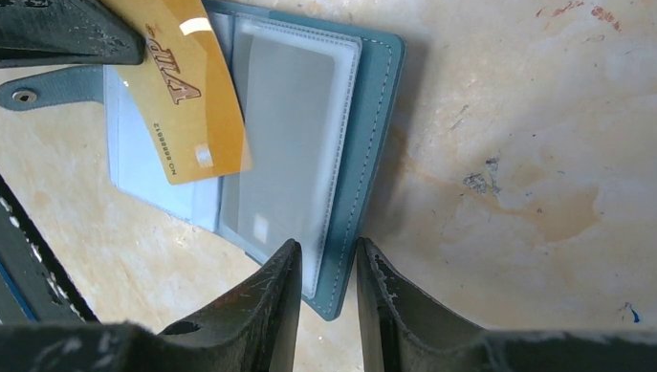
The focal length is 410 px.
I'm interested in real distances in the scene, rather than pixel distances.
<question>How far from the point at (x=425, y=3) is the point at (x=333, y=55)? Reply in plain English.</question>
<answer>~1.3in</answer>
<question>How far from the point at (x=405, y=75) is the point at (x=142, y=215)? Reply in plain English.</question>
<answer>~6.8in</answer>
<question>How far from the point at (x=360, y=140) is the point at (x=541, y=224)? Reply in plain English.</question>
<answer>~2.4in</answer>
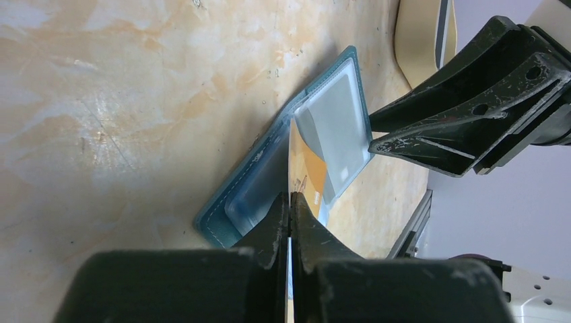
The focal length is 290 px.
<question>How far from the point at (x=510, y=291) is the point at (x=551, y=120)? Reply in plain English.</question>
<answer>~12.0in</answer>
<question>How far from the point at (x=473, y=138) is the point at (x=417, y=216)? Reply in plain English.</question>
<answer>~17.6in</answer>
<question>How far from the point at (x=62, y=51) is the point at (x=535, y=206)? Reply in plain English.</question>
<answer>~32.5in</answer>
